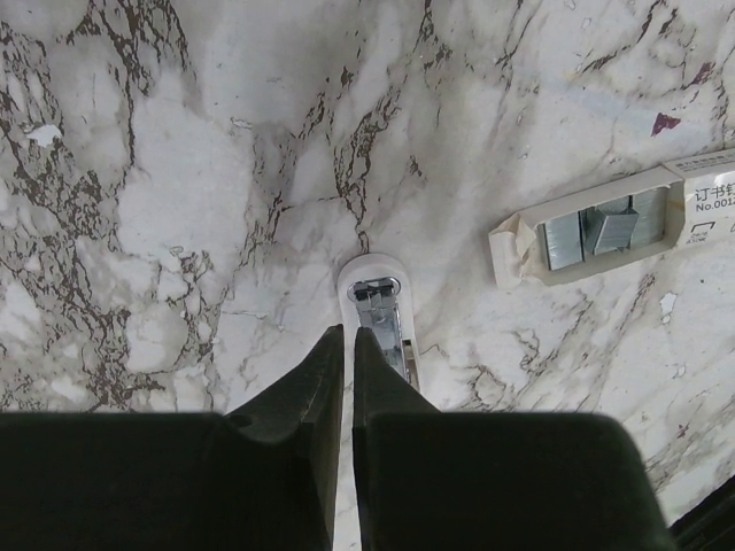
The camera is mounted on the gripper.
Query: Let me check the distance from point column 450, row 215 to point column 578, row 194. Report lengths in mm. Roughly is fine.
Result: Point column 450, row 215 and point column 578, row 194 sit about 46 mm from each other.
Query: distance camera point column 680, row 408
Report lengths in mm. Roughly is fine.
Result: As far as I can tell, point column 680, row 408 is 249 mm from the camera.
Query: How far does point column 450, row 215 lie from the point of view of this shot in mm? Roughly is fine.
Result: The z-distance from the camera to point column 450, row 215 is 163 mm.
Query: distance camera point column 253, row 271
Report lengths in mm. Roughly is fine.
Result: Looking through the camera, point column 253, row 271 is about 167 mm away.
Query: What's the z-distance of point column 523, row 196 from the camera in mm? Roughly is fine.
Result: Along the camera's viewing axis, point column 523, row 196 is 162 mm out.
